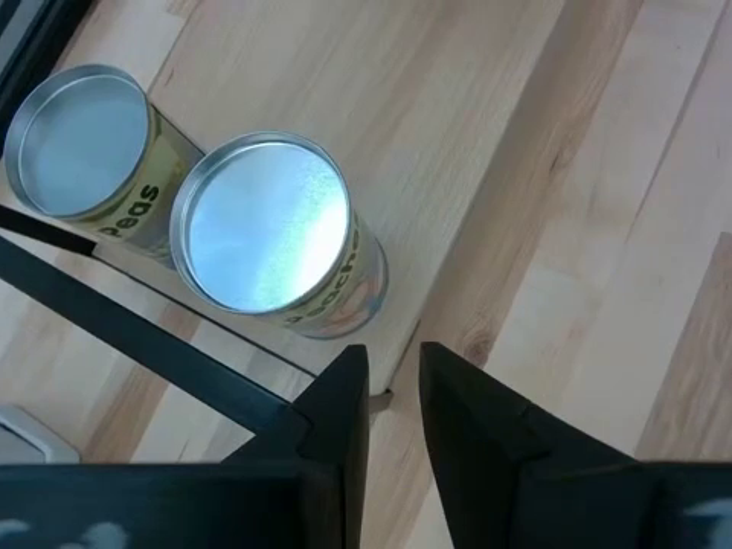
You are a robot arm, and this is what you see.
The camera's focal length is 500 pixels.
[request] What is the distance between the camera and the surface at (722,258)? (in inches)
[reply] 11.0 in
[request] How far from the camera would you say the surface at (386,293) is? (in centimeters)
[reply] 25.9 cm
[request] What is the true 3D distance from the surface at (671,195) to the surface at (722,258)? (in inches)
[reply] 1.7 in
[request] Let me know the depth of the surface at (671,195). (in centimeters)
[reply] 29.0 cm
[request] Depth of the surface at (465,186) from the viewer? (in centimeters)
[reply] 26.5 cm
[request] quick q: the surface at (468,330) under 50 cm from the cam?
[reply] yes
